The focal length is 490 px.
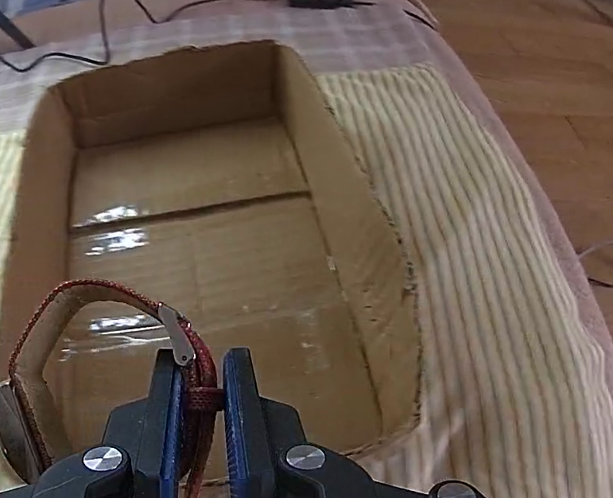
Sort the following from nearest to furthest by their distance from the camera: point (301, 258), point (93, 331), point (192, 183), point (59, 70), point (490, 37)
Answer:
point (93, 331), point (301, 258), point (192, 183), point (59, 70), point (490, 37)

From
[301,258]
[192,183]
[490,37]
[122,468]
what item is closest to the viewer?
[122,468]

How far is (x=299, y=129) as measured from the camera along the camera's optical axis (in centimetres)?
31.5

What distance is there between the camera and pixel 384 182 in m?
0.32

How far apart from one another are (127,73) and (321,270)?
184 mm

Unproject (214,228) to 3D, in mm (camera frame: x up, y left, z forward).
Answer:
(12, 55, 290)

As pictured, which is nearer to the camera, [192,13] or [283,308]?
[283,308]

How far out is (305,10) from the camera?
0.48 m

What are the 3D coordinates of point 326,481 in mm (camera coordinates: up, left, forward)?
(-38, -5, 75)

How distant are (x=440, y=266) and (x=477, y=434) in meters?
0.10

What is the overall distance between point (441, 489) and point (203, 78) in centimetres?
30.5

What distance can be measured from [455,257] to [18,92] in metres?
0.40

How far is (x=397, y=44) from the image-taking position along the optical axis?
431 mm

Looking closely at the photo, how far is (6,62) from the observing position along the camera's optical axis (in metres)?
0.42

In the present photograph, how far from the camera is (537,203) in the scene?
0.32 m

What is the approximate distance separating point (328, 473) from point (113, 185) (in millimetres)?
275

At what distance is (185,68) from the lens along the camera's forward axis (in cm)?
30.9

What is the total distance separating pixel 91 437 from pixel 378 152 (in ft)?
0.83

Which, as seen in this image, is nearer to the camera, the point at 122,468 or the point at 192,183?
the point at 122,468

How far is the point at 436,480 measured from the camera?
0.715ft

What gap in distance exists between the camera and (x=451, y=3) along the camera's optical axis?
1224mm

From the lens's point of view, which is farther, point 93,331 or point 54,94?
point 54,94

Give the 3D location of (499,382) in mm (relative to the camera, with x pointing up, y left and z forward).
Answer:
(-70, -107, 244)
